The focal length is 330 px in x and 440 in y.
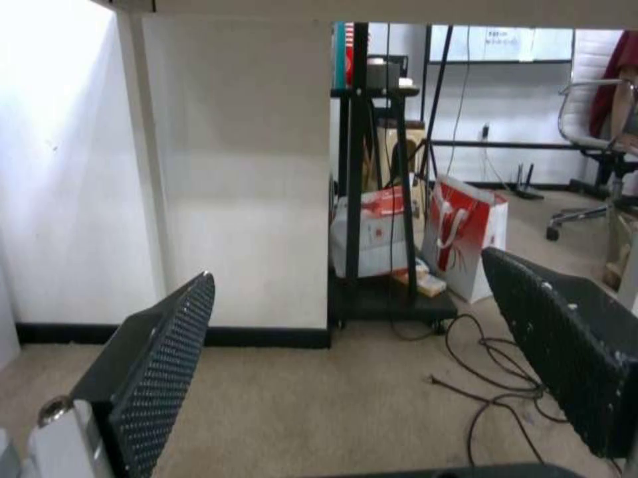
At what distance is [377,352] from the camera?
0.981 metres

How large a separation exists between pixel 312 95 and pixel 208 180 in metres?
0.321

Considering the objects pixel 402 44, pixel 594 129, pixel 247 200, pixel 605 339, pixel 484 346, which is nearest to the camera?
pixel 605 339

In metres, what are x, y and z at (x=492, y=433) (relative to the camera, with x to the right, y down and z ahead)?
(0.399, 0.330, 0.747)

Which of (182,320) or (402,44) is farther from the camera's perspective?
(402,44)

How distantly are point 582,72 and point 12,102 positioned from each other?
2526 mm

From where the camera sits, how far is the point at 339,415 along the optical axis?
0.779 m

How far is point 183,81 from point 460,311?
1.064m

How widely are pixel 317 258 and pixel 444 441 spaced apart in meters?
0.461

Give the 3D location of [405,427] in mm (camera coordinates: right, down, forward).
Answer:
(199, 323, 757)

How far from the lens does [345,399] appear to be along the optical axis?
82.3 centimetres

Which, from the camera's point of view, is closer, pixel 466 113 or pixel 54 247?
pixel 54 247

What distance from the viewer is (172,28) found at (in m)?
0.769

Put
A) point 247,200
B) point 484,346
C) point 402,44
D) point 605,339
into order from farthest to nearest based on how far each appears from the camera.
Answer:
1. point 402,44
2. point 484,346
3. point 247,200
4. point 605,339

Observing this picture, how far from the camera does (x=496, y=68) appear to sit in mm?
2745

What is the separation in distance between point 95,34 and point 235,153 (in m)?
0.385

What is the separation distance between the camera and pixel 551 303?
8.4cm

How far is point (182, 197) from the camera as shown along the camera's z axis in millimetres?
870

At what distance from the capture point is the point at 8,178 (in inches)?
33.29

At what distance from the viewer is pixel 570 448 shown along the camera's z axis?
71.0 centimetres

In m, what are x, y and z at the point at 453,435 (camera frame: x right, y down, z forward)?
(0.305, 0.329, 0.738)

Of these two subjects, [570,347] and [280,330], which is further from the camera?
[280,330]

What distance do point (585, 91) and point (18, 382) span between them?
8.670 feet
